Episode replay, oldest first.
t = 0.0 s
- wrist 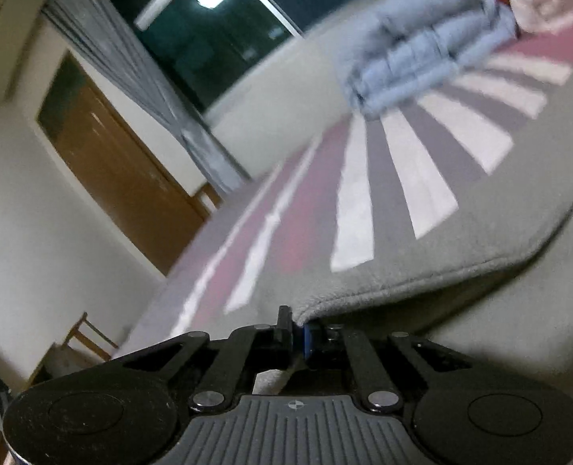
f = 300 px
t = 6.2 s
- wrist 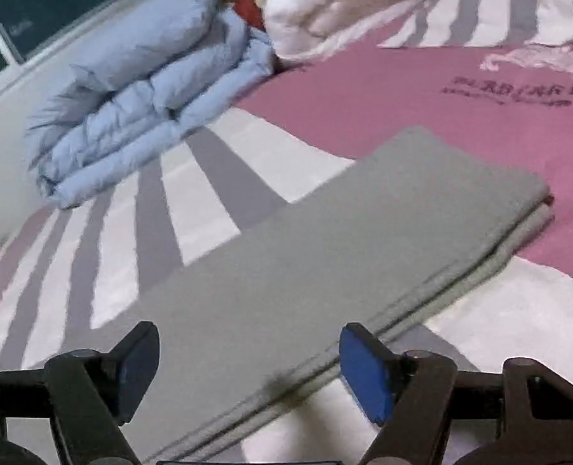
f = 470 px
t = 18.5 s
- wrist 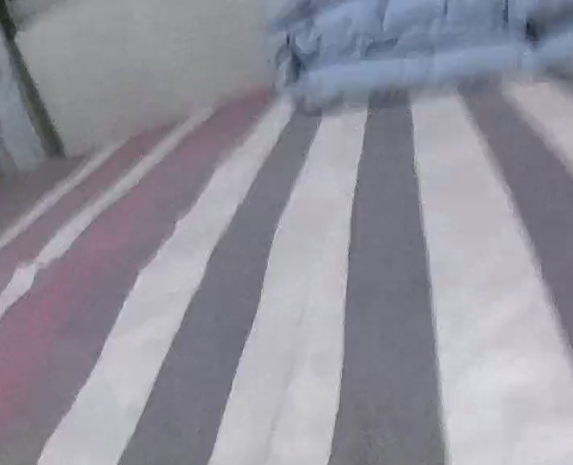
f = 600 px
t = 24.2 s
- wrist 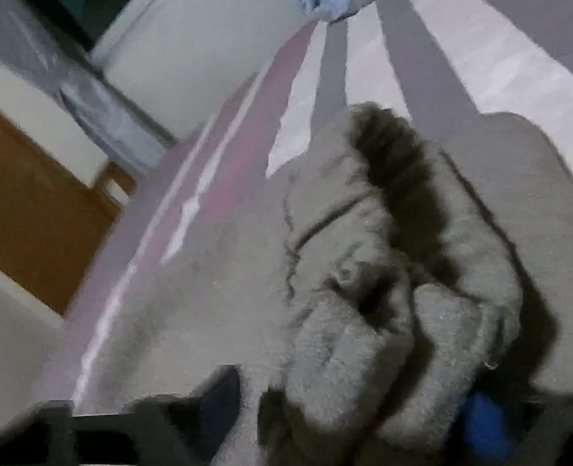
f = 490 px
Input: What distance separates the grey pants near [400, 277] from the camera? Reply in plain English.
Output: That's 0.4 feet.
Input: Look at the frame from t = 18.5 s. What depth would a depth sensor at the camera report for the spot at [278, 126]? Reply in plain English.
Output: 2.2 feet from the camera.
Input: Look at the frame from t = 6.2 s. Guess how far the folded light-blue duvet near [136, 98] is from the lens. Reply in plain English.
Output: I'd estimate 2.7 feet.
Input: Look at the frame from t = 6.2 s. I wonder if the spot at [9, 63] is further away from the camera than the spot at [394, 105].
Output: Yes.
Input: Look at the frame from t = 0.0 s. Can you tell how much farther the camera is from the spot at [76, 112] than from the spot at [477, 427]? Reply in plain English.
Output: by 5.6 feet
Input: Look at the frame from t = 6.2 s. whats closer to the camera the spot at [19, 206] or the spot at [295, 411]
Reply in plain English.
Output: The spot at [295, 411] is closer to the camera.
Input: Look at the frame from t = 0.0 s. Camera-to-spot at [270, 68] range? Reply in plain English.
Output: Estimated at 4.9 feet.
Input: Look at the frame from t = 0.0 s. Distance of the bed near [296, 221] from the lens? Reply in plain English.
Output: It's roughly 1.7 feet from the lens.
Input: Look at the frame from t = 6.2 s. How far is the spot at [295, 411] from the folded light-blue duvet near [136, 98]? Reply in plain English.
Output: Estimated: 2.5 feet.
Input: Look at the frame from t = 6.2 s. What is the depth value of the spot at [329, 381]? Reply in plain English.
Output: Estimated at 0.7 feet.
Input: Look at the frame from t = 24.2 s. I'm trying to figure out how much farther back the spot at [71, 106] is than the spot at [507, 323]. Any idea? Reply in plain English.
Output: 5.0 feet more distance.
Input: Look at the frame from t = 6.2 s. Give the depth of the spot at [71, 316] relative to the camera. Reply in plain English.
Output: It's 1.4 feet away.
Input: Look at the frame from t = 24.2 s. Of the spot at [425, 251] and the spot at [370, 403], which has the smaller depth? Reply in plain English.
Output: The spot at [370, 403], I think.
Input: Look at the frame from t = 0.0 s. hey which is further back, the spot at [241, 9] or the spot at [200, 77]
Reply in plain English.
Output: That's the spot at [200, 77].
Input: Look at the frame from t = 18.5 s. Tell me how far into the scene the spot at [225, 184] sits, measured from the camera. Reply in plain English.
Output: It's roughly 1.8 feet from the lens.
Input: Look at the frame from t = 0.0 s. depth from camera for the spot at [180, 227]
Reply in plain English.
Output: 6.8 feet from the camera.
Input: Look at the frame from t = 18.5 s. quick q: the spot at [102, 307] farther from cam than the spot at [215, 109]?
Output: No.
